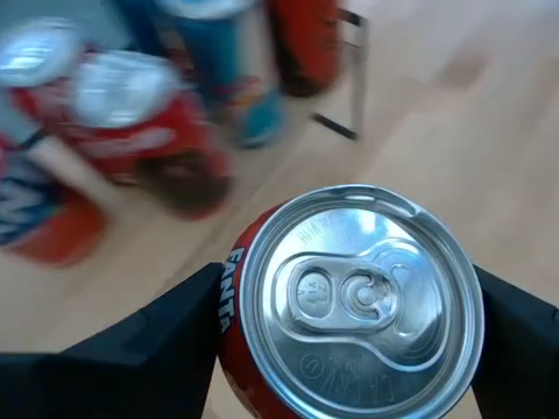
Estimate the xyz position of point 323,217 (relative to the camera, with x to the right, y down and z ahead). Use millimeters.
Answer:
(11, 2, 91)

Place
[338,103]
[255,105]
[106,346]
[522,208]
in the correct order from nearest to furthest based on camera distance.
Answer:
[106,346], [255,105], [522,208], [338,103]

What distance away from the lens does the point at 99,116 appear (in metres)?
0.196

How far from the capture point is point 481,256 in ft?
1.314

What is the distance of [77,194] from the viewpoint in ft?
1.022

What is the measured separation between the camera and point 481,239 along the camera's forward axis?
1.339ft

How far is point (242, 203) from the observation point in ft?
1.533

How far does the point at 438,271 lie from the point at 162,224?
1.394ft

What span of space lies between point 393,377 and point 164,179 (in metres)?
0.195

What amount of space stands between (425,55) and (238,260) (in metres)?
0.532

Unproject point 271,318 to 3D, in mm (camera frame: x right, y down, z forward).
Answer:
(-2, 23, 80)

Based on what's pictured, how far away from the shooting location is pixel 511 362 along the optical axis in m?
0.067

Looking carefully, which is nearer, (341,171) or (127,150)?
(127,150)

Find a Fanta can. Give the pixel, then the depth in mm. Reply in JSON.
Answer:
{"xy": [351, 305], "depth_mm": 83}

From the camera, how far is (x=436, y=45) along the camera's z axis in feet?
1.719

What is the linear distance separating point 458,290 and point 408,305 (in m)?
0.012

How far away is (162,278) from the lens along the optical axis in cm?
44.3

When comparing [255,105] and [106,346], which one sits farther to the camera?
[255,105]
